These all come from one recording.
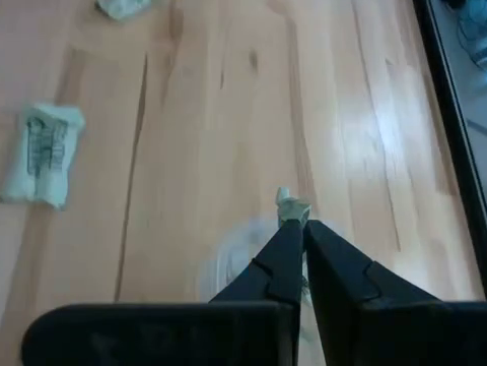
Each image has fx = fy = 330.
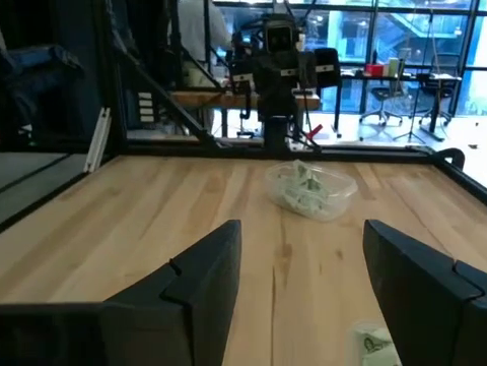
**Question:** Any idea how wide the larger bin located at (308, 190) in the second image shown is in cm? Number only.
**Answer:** 14.0

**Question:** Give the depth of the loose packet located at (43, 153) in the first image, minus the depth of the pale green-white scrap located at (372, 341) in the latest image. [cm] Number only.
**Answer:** -12.2

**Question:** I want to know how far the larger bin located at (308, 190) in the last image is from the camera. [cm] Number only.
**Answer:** 51.9

